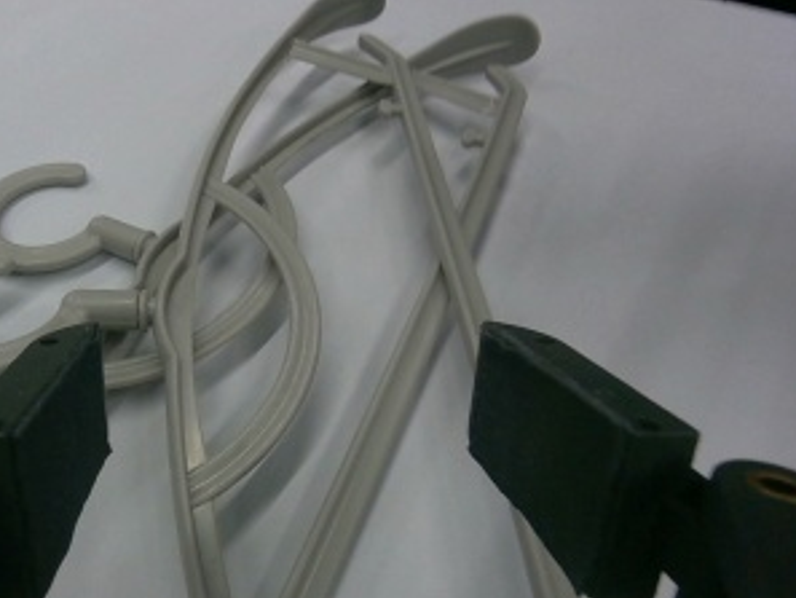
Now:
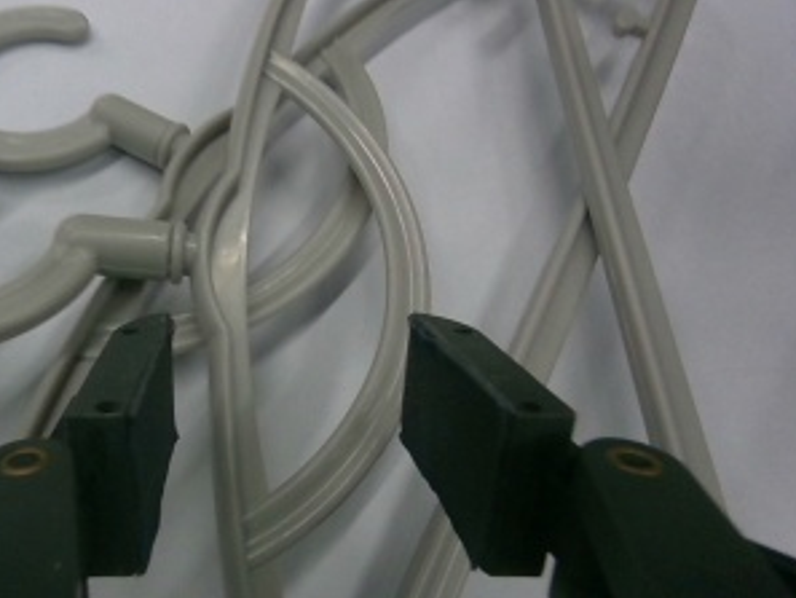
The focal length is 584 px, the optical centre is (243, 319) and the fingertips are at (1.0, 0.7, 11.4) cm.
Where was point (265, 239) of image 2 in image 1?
[213, 305]
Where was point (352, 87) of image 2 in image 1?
[272, 198]
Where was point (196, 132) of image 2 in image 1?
[160, 235]
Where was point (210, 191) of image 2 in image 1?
[166, 269]
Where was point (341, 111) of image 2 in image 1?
[259, 213]
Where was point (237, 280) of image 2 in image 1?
[186, 327]
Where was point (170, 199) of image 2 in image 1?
[141, 280]
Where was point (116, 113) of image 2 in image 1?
[105, 228]
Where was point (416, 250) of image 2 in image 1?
[312, 300]
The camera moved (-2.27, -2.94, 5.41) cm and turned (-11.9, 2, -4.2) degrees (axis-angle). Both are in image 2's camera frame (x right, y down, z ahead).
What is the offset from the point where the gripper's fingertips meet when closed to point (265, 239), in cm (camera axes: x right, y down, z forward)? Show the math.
In image 1: (213, 305)
Lens distortion: small
Without the rotation = (213, 305) rotated by (11.9, -2, 4.2) degrees = (197, 178)
Parallax in x = 197 - 265 = -68 px
Pixels from centre = 197 - 243 = -46 px
Depth = (focal length * move right - pixels from centre * move ahead) / parallax = (584 * (-2.27) - (-46) * 5.41) / (-68) = (-1325.68 - (-248.86)) / (-68) = -1076.82 / (-68) = 15.8 cm
Right of the camera = (x - centre x) * depth / focal length = (265 - 243) * 15.8 / 584 = 0.6 cm
Down from the camera = (y - centre y) * depth / focal length = (239 - 319) * 15.8 / 584 = -2.2 cm
Offset = (right, down, depth) - fingertips = (0.6, -2.2, 15.8) - (1.0, 0.7, 11.4) = (-0.4, -2.9, 4.4) cm
Between the fingers? no
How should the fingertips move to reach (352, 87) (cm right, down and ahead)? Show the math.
In image 1: (272, 198)
Lens distortion: small
Without the rotation = (272, 198) rotated by (11.9, -2, 4.2) degrees = (267, 66)
Parallax in x = 267 - 352 = -85 px
Pixels from centre = 267 - 243 = 24 px
Depth = (focal length * move right - pixels from centre * move ahead) / parallax = (584 * (-2.27) - 24 * 5.41) / (-85) = (-1325.68 - 129.84) / (-85) = -1455.52 / (-85) = 17.1 cm
Right of the camera = (x - centre x) * depth / focal length = (352 - 243) * 17.1 / 584 = 3.2 cm
Down from the camera = (y - centre y) * depth / focal length = (87 - 319) * 17.1 / 584 = -6.8 cm
Offset = (right, down, depth) - fingertips = (3.2, -6.8, 17.1) - (1.0, 0.7, 11.4) = (2.2, -7.5, 5.7) cm
Between the fingers? no
